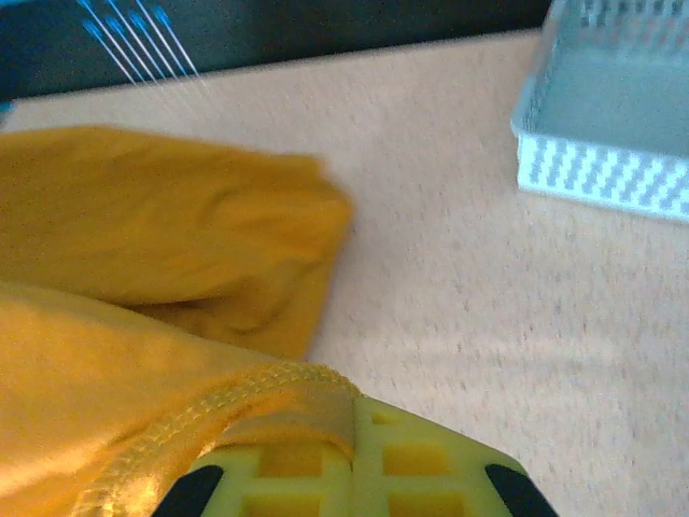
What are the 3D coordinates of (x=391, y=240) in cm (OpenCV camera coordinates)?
(4.4, -2.2, 41.4)

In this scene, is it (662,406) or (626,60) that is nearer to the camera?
(662,406)

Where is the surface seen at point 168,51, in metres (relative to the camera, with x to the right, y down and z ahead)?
(-0.249, -0.297, 0.585)

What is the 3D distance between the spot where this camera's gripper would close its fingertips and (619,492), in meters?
0.30

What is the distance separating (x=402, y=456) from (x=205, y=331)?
0.33 metres

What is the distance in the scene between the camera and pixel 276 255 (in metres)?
0.41

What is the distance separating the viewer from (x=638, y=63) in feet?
1.42

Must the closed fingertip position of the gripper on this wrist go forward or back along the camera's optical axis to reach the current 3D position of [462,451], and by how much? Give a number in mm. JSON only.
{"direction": "back", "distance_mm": 26}

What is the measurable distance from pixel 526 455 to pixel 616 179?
0.23 meters

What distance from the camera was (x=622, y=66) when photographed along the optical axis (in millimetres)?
437

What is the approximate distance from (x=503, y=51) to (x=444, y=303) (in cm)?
32.1

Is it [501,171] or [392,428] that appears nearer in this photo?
[392,428]

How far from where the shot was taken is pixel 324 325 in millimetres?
392

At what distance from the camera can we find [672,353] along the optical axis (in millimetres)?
316

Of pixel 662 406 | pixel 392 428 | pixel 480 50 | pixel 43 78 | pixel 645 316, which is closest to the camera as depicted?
pixel 392 428

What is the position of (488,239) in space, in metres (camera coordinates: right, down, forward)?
(0.132, -0.022, 0.391)

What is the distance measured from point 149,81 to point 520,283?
1.958 feet

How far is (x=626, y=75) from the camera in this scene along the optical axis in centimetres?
43.1

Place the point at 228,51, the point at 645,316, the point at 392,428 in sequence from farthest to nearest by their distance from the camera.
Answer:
the point at 228,51
the point at 645,316
the point at 392,428

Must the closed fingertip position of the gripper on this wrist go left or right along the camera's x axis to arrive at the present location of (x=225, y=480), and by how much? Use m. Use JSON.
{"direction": "left", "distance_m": 0.019}

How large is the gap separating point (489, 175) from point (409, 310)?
162 millimetres

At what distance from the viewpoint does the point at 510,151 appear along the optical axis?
427 millimetres

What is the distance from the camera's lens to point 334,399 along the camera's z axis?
8.6cm

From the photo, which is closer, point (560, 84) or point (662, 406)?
point (662, 406)

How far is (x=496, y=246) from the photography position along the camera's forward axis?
387 millimetres

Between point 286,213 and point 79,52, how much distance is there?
1.477 ft

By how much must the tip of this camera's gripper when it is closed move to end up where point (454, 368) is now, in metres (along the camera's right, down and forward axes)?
(0.089, 0.053, 0.255)
